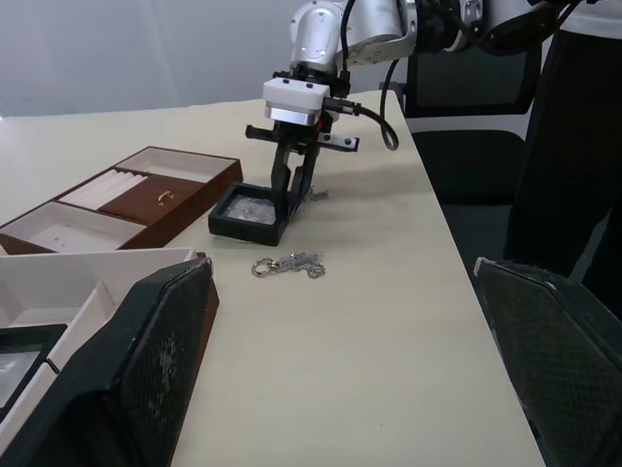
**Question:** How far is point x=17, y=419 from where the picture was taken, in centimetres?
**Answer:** 20.6 cm from the camera.

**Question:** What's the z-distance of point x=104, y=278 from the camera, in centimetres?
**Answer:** The depth is 28.7 cm.

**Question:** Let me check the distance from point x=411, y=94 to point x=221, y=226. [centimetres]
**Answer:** roughly 106.8 cm

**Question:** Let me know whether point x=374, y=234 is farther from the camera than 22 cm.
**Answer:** yes

